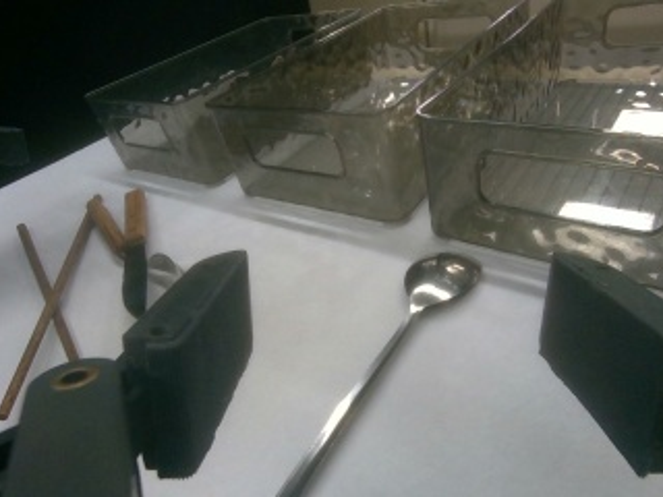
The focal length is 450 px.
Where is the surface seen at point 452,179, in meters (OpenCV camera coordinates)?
(0.064, -0.037, 0.234)

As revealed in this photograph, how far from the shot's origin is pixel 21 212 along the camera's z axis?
1.450 ft

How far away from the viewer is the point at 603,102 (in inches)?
14.28

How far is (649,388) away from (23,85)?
65.1 cm

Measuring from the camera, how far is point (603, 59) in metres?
0.38

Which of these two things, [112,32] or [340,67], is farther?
[112,32]

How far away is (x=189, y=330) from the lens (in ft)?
0.23

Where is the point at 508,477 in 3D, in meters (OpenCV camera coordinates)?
(0.063, 0.081, 0.155)

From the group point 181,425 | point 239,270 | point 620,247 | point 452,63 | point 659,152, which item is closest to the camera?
point 181,425

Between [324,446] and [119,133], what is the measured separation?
0.37 meters

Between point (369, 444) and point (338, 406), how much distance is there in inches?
0.88

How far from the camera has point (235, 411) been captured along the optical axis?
0.673 feet

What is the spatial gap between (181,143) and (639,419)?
0.38 metres

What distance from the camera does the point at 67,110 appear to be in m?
0.57

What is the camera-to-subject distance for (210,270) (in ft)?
0.30

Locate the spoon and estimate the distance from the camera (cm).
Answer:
(440, 280), 23.9 cm

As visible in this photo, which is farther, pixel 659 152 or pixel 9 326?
pixel 9 326

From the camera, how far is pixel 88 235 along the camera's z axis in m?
0.37
